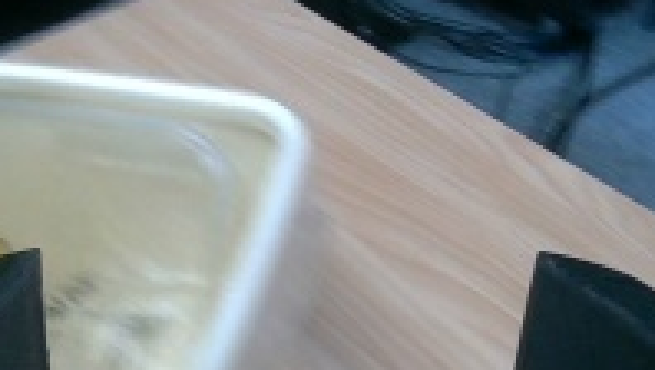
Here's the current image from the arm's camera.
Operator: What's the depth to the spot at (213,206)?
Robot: approx. 30.3 centimeters
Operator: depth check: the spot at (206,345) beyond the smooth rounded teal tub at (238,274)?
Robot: no smooth rounded teal tub in this image
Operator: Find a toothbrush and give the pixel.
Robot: not in the image
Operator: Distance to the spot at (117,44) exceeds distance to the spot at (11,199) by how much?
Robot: approx. 26.0 centimeters
